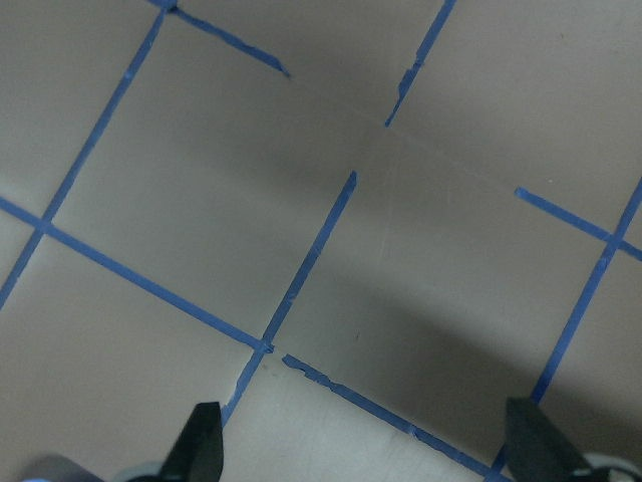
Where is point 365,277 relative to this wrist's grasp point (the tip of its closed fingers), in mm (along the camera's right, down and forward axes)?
(25, -24, 270)

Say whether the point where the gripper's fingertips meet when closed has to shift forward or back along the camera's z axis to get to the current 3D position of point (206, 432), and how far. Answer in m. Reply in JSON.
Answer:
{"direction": "back", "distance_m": 0.034}

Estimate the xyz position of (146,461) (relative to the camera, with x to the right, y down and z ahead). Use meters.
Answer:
(-0.164, 0.203, 0.425)

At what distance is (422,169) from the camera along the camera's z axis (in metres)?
0.43

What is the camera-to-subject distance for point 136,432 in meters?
0.43

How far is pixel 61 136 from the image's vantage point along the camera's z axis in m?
0.44

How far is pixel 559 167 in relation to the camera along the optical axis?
17.02 inches

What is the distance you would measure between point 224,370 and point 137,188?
0.19 metres

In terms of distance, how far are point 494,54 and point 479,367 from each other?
29.3 centimetres

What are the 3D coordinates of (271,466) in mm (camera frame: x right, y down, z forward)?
(-49, 206, 422)

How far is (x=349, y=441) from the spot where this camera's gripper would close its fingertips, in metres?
0.29

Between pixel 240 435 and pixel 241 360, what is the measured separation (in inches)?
2.65

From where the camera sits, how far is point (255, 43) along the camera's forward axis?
444 millimetres

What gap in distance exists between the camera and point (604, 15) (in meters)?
0.44

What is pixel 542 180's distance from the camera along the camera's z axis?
1.417 ft

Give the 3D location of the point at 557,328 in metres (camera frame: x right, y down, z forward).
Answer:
(0.212, 0.081, 0.424)

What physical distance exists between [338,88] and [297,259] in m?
0.17

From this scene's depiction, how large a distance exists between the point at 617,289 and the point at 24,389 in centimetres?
55.7

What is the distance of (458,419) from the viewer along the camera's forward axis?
16.58 inches

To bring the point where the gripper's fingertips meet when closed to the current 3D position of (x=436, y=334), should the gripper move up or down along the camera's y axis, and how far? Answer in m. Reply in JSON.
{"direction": "down", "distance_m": 0.028}

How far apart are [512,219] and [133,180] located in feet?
1.17

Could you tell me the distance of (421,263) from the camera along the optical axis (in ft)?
1.41
